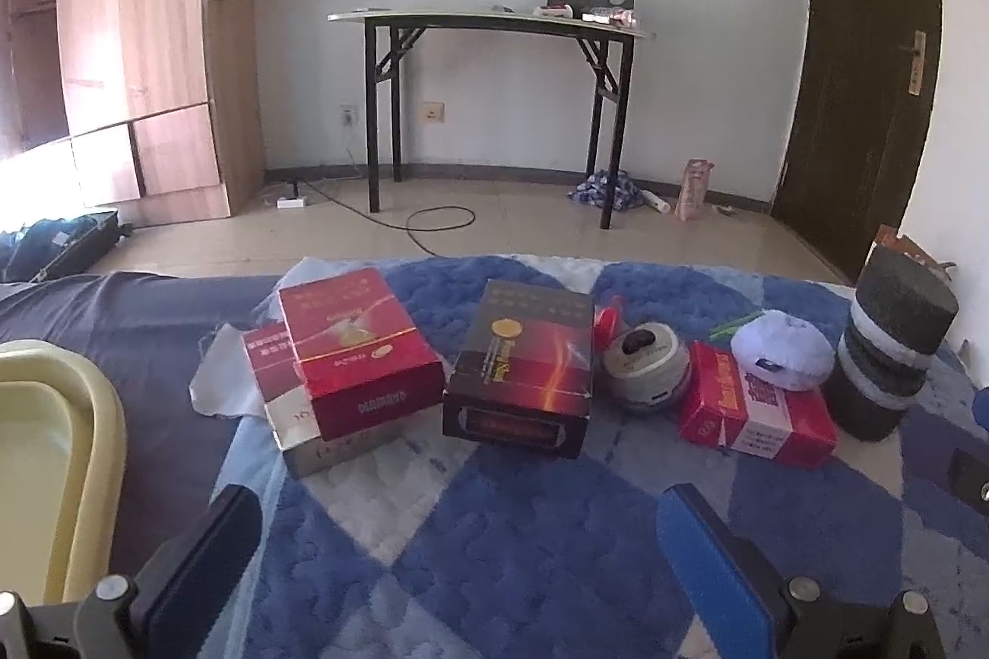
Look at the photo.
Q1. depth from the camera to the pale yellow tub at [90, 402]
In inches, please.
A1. ~7.7 in

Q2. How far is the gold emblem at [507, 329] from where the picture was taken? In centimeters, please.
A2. ~20.3 cm

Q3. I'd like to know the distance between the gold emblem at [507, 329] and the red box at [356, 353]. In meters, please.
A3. ~0.065 m

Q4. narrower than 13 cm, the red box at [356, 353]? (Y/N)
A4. Y

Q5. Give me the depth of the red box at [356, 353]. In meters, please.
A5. ~0.194 m

